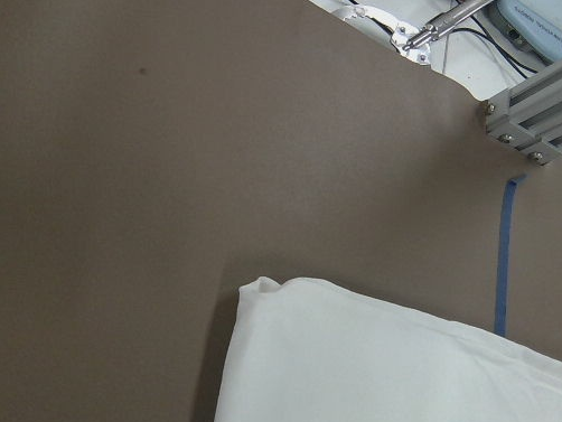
Operator: Where along the depth axis is the spot at pixel [331, 208], counting from the camera?
A: 165mm
B: 318mm
Robot: B: 318mm
Operator: From the camera's viewpoint, is the spot at pixel [102, 344] closer in than the spot at pixel [476, 134]?
A: No
B: Yes
Robot: B: Yes
Operator: Please determine whether the spot at pixel [121, 174] is closer to the camera than the spot at pixel [480, 159].
A: No
B: Yes
Robot: B: Yes
Operator: quick q: the spot at pixel [507, 188] farther from cam than the spot at pixel [352, 330]?
A: No
B: Yes
Robot: B: Yes
